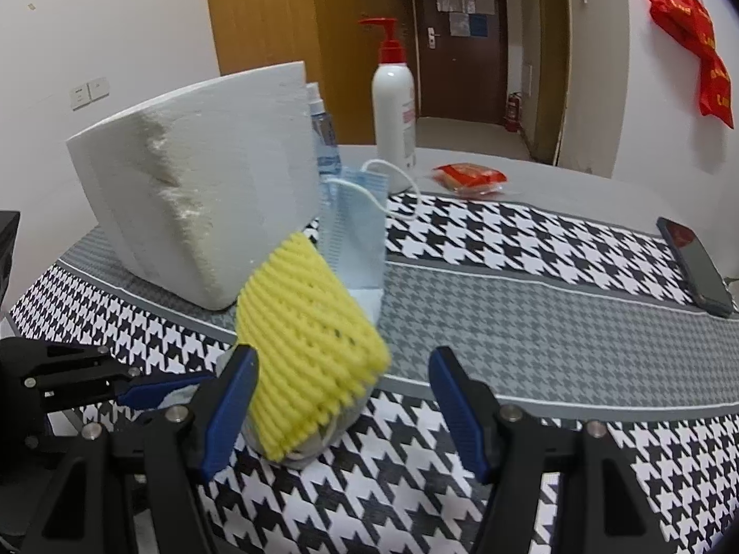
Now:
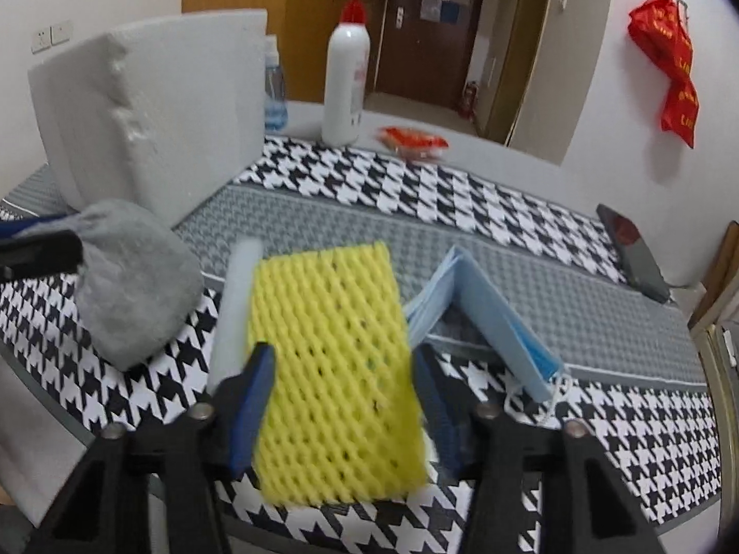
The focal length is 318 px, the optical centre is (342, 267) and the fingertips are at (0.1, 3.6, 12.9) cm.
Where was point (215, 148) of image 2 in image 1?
[271, 213]
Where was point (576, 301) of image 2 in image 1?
[645, 335]
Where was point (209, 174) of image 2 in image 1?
[269, 240]
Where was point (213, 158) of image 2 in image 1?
[270, 223]
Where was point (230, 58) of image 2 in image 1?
[273, 118]
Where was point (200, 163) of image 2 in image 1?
[258, 230]
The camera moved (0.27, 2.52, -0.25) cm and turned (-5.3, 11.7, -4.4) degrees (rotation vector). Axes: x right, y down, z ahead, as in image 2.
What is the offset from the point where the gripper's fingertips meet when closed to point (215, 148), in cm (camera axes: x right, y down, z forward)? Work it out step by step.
In image 1: (271, 213)
Lens distortion: too large to triangulate
Depth by eye ≈ 24.2 cm
Right of the camera ≈ -10.9 cm
Down from the camera ≈ -10.1 cm
Offset = (right, down, depth) - fingertips = (-10.9, -10.1, 24.2) - (0.1, 3.6, 12.9) = (-11.0, -13.7, 11.3) cm
Between the fingers? no
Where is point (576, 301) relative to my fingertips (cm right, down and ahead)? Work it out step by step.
In image 1: (645, 335)
Lens distortion: too large to triangulate
Depth by eye ≈ 21.1 cm
Right of the camera ≈ 19.4 cm
Down from the camera ≈ 2.8 cm
Offset = (right, down, depth) - fingertips = (19.4, 2.8, 21.1) - (0.1, 3.6, 12.9) = (19.3, -0.8, 8.2) cm
Between the fingers? no
